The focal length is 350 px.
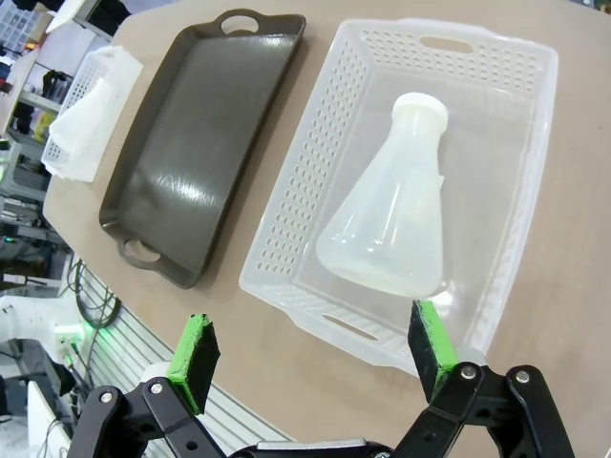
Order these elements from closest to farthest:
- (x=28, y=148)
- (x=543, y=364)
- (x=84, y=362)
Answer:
1. (x=543, y=364)
2. (x=84, y=362)
3. (x=28, y=148)

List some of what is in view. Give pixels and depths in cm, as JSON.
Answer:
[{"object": "dark brown handled tray", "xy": [205, 133], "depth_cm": 46.5}]

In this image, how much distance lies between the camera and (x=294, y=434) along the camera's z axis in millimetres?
334

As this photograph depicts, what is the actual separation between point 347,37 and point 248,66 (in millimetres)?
193

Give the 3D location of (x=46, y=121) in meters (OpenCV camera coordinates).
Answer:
(-2.876, -1.288, 2.874)

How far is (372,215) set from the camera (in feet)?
0.867

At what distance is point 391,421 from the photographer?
0.961 feet

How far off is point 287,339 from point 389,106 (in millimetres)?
274

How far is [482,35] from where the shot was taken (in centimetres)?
23.8

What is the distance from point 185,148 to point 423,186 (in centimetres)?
36.3

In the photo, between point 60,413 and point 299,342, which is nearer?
point 299,342

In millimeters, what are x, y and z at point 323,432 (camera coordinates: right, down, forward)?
(17, 203, 321)

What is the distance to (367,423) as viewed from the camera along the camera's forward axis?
304 mm

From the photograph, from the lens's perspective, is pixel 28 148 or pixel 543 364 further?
pixel 28 148

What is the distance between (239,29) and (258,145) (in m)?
0.231

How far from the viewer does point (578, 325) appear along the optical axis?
9.08 inches

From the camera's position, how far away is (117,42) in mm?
712

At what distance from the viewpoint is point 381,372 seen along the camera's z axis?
30.7 cm
